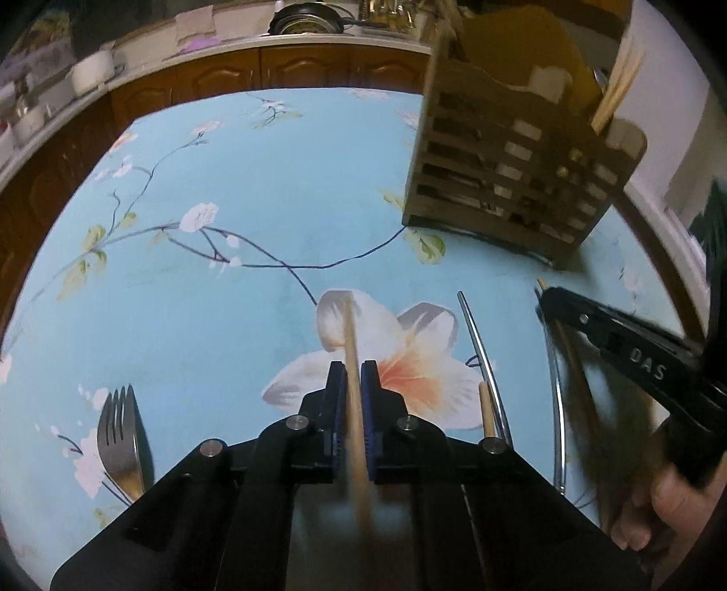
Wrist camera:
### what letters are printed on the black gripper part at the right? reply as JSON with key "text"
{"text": "DAS"}

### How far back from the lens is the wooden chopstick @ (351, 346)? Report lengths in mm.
~136 mm

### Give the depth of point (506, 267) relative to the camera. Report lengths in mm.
~174 mm

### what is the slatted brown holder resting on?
the blue tabletop

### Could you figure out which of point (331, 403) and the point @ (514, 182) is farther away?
the point @ (514, 182)

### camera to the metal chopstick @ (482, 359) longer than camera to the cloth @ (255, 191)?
no

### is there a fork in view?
Yes, there is

